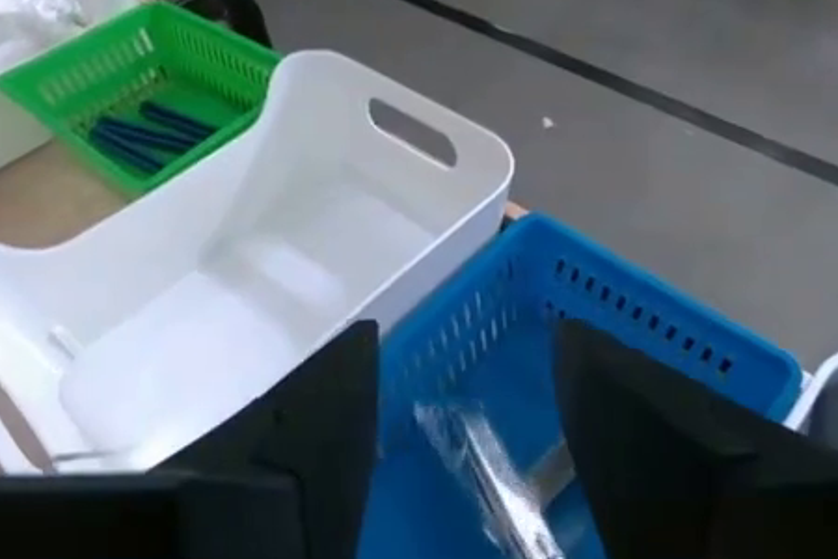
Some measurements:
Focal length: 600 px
The alignment correction needed for the small silvery tube at (503, 483) in the gripper frame is 2.1 cm right and 11.2 cm down.
Compared with the fingertips, the blue bin at (675, 319) sits off to the side by 8.4 cm right.
The small silvery tube at (503, 483) appears at a camera distance of 22.7 cm.
